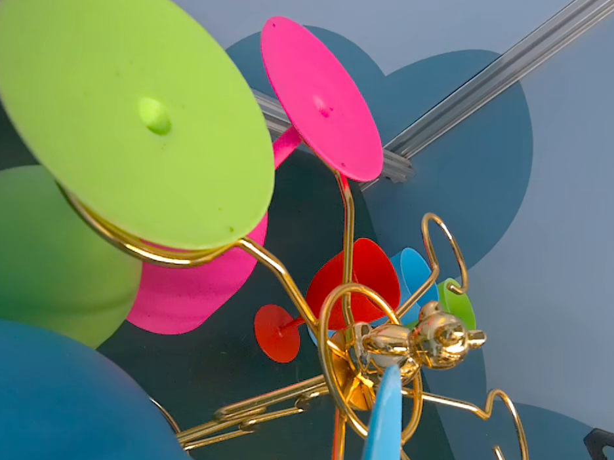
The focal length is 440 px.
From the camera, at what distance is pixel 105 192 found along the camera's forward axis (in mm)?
114

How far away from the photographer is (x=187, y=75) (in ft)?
0.50

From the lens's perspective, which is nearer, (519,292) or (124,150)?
(124,150)

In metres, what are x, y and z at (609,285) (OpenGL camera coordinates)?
(0.466, -0.080, -0.639)

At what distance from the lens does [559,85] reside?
28.32 inches

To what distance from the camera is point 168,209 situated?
12.4cm

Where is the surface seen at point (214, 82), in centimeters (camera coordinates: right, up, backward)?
(-3.0, 4.3, -16.0)

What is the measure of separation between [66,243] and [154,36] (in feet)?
0.25

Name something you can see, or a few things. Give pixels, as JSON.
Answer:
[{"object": "green glass", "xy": [127, 103]}]

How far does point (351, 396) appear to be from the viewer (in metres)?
0.17

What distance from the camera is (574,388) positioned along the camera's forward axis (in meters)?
0.65

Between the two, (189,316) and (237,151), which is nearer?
(237,151)

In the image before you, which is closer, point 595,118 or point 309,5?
point 309,5

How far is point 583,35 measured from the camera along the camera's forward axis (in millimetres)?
704

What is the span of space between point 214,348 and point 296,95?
33.7 cm

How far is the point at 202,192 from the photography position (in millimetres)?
135

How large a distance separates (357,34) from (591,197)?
0.42m

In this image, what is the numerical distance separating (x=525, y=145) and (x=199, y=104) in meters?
0.72
